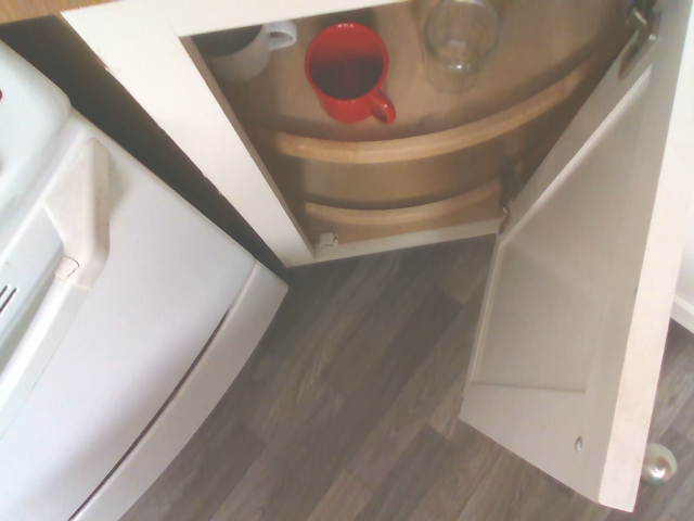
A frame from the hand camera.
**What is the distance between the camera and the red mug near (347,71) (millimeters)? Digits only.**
757

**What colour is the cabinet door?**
The cabinet door is white.

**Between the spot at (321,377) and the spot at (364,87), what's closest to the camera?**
spot at (364,87)

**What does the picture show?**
An open kitchen corner cabinet with mugs and a clear glass container on a curved wooden shelf, next to a white appliance on a wood-look floor.

